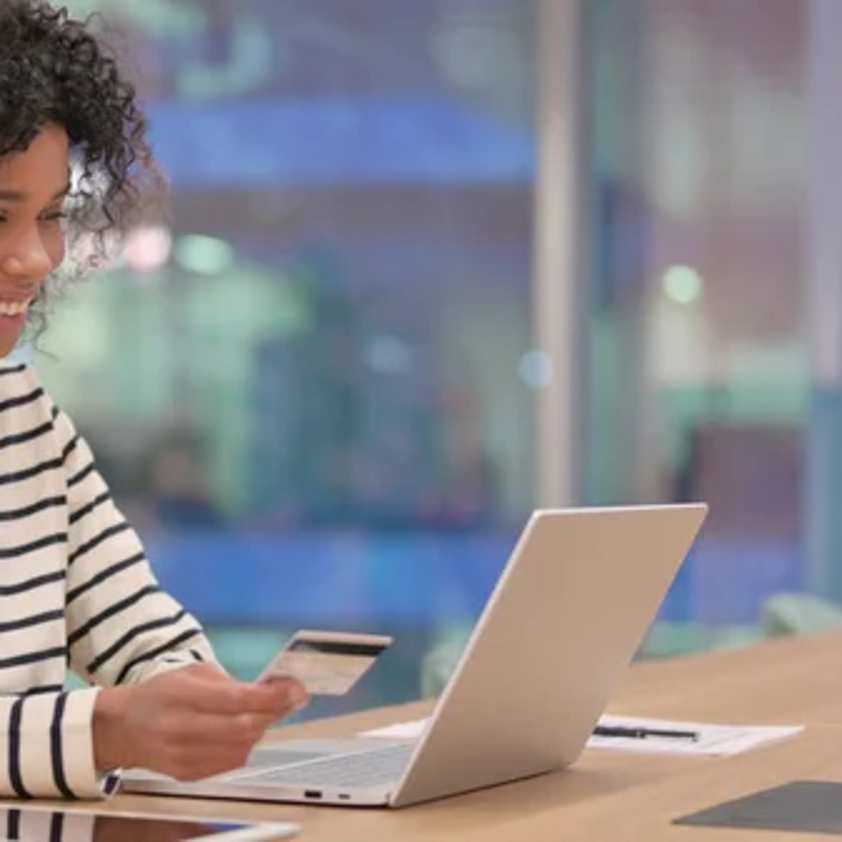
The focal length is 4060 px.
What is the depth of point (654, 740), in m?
3.05
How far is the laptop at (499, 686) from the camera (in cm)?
270.6
